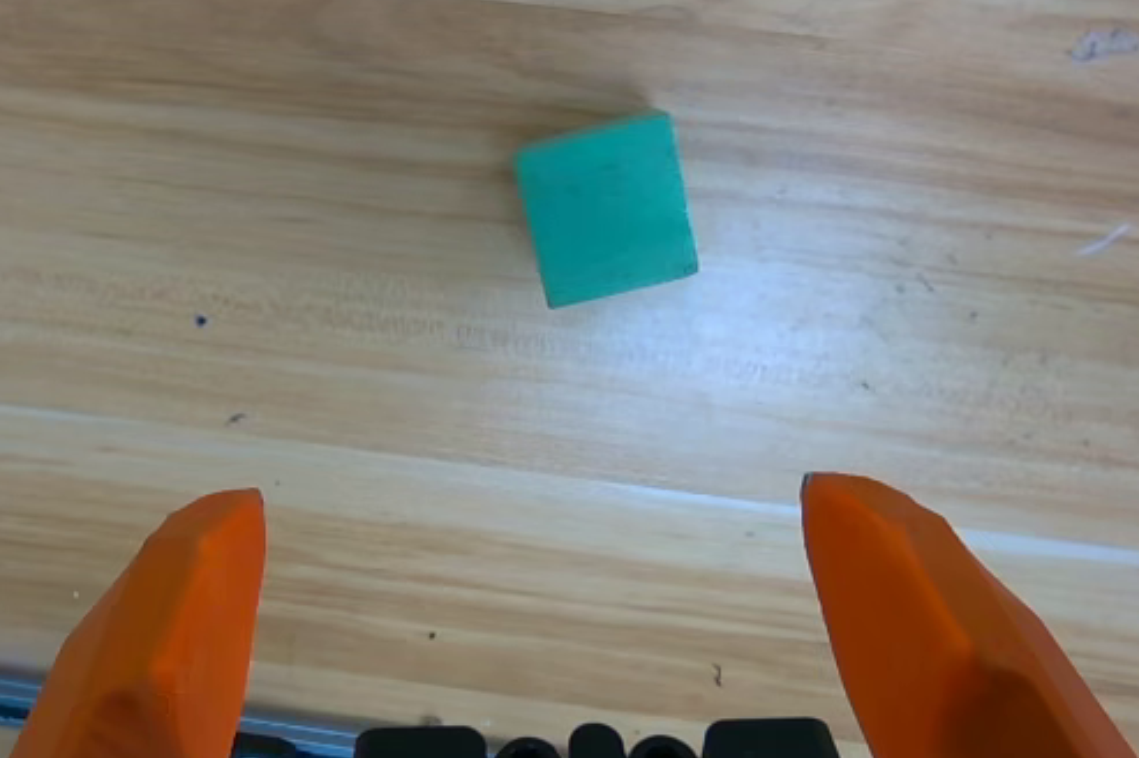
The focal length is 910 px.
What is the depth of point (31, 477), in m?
0.323
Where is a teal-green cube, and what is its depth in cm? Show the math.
Location: (601, 186)
Opposite edges: (589, 129), (627, 289)
Span in pixels = sqrt((627 - 589)^2 + (289 - 129)^2) = 164 px
Actual span ≈ 4.1 cm
Depth = focal length * actual span / span in pixels = 910 * 4.1 / 164 = 22.7 cm
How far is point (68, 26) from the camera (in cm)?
26.3
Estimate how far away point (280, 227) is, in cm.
28.1
